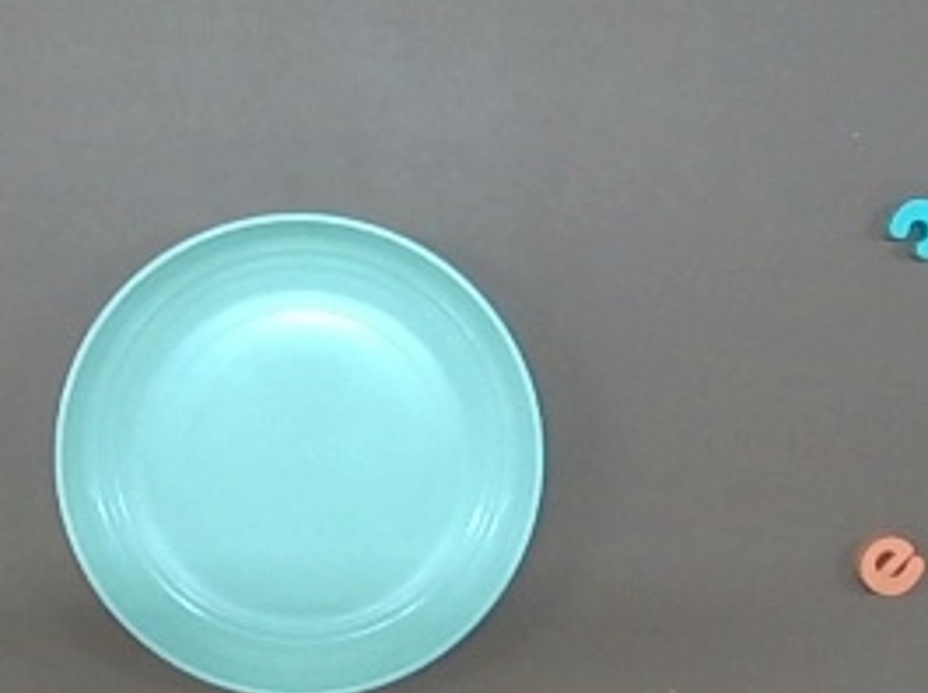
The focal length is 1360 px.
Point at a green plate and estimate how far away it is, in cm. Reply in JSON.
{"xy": [299, 456], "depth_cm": 56.5}
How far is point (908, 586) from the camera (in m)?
0.579
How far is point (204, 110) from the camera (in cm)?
56.2
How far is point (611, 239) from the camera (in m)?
0.568
